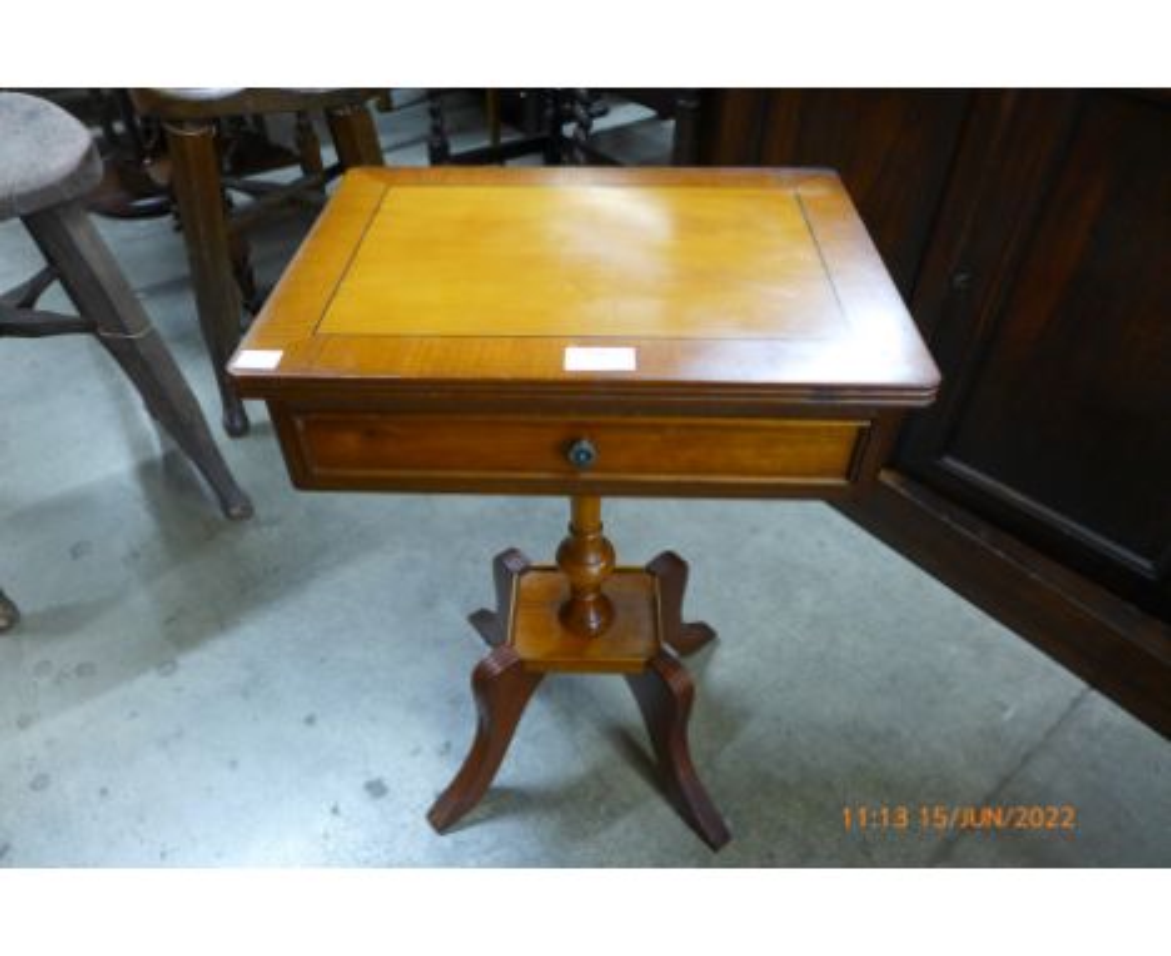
* **real length of the single drawer:** 16.9 in
* **the chair leg located at (x=133, y=341) width across:** 2.2 in
* **physical length of the wooden table top:** 18.7 in
* **the wooden table top-the chair leg located at (x=133, y=341) closer to camera:** the wooden table top
* **gripper opening for the stool leg located at (x=208, y=254):** 2.1 in
